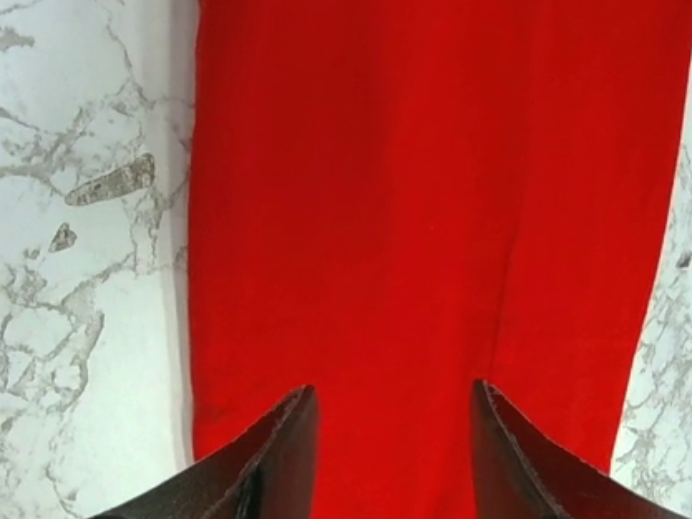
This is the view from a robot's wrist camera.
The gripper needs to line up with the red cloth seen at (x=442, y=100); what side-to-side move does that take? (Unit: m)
right: 0.017 metres
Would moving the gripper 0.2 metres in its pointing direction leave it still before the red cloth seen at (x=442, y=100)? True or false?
false
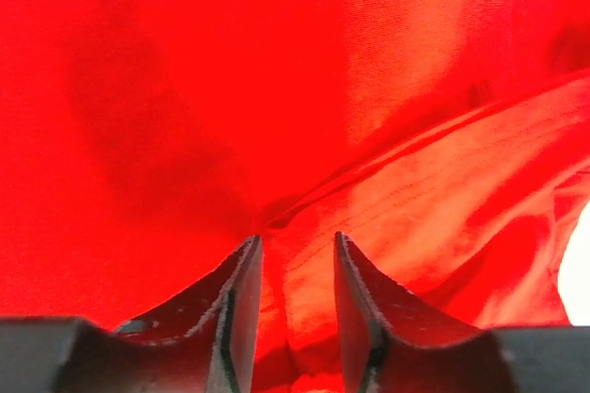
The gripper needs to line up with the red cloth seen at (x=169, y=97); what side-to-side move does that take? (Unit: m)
left: 0.036 metres
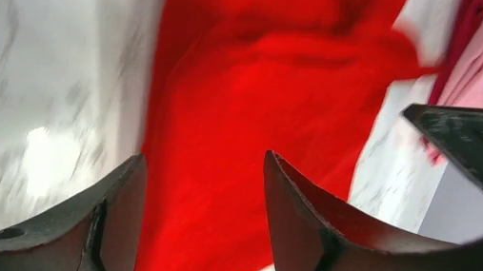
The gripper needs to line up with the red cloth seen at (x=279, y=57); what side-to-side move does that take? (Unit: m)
right: 0.043 metres
